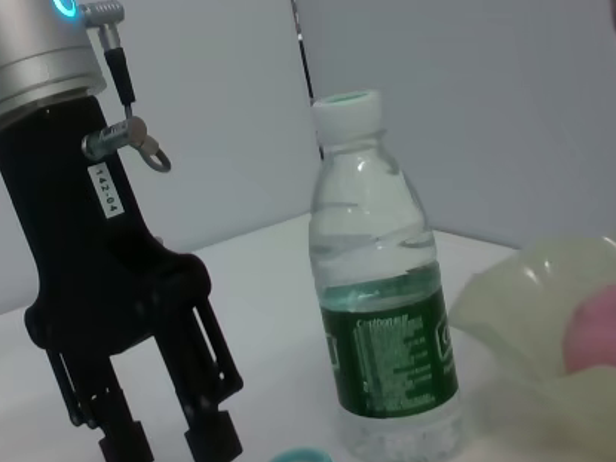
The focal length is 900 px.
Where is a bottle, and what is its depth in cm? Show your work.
Pixel: (373, 256)
Opposite edges: (317, 290), (438, 270)
Size in pixels = √((438 - 317)² + (290 - 270)²) = 123 px
Actual size ≈ 5.7 cm
Distance from the camera = focal length · actual size / size in pixels = 900 · 5.7 / 123 = 41.7 cm
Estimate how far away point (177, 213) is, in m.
0.889
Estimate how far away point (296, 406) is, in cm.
51.7
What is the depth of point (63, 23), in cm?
35.6
